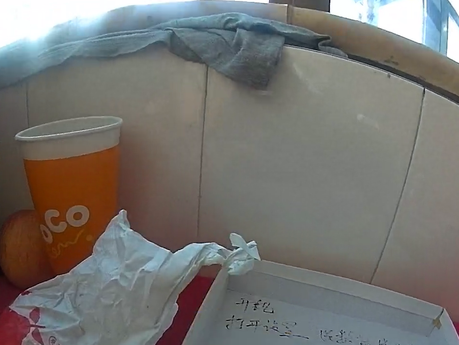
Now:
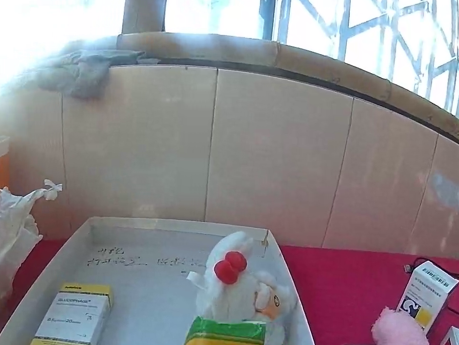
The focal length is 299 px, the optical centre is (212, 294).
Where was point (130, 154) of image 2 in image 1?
[302, 179]
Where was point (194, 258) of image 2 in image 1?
[362, 334]
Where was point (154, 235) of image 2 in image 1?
[314, 293]
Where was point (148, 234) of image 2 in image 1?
[307, 291]
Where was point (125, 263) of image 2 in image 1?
[278, 332]
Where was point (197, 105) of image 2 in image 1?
[397, 132]
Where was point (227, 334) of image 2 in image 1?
moved
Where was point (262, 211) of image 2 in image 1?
[433, 278]
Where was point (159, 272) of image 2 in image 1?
out of view
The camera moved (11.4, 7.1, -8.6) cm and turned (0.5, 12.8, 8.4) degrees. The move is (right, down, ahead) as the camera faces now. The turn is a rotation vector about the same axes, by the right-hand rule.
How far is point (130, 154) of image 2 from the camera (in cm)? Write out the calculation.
Same point in image 1: (302, 179)
Lens distortion: too large to triangulate
Depth by eye ~ 34.7 cm
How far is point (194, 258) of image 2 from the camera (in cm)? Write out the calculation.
Same point in image 1: (362, 334)
Lens distortion: too large to triangulate
Depth by eye ~ 38.7 cm
